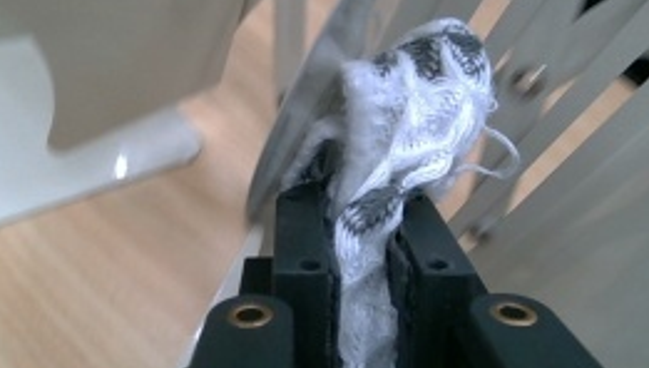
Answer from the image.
**Question:** Which lies at a shorter distance from the camera: the point at (x=180, y=220) or the silver expanding metal rack at (x=575, y=103)? Tell me briefly.
**Answer:** That would be the silver expanding metal rack at (x=575, y=103).

**Question:** Which lies at a shorter distance from the camera: the point at (x=508, y=309) or the bunched rag at (x=401, y=157)? Tell me briefly.
**Answer:** That would be the point at (x=508, y=309).

**Question:** Which lies at a shorter distance from the camera: the point at (x=620, y=202) or the point at (x=401, y=334)? Tell me briefly.
**Answer:** That would be the point at (x=401, y=334).

**Question:** Which lies at a shorter distance from the camera: the point at (x=525, y=257) or the point at (x=133, y=16)? Tell me briefly.
**Answer:** That would be the point at (x=133, y=16).

